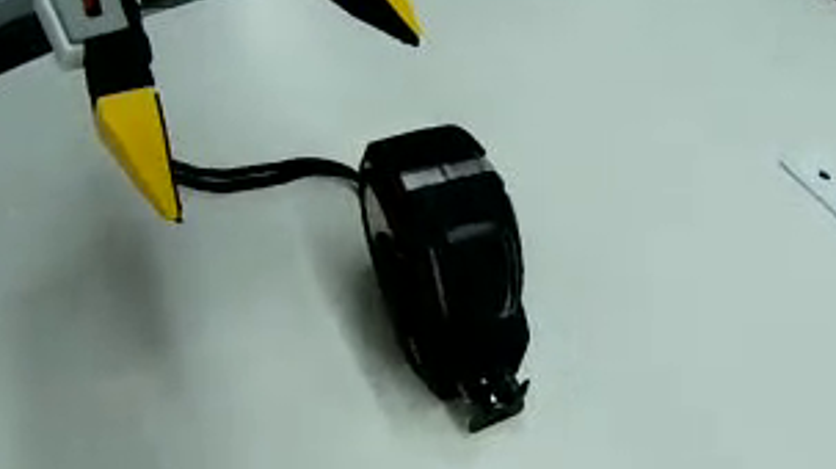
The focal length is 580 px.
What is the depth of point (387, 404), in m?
0.229
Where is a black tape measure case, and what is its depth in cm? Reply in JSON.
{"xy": [440, 219], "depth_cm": 19.1}
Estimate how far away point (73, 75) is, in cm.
43.4
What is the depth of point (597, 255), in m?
0.286
